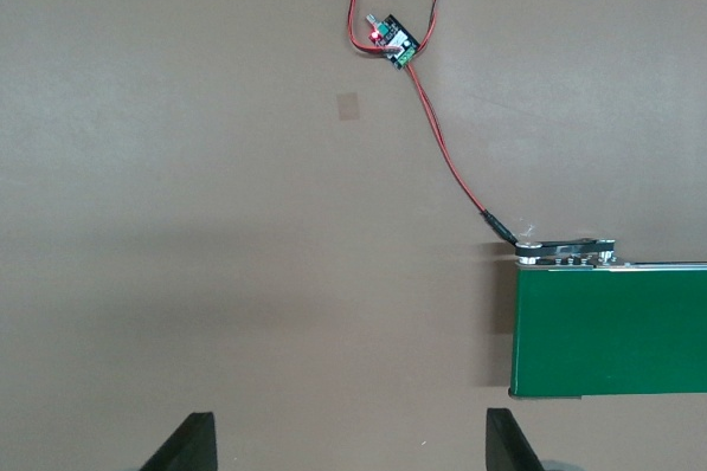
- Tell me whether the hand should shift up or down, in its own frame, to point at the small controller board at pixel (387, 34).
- up
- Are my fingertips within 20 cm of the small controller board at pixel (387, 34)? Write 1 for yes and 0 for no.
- 0
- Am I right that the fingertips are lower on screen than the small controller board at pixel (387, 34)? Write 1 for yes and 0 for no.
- 1
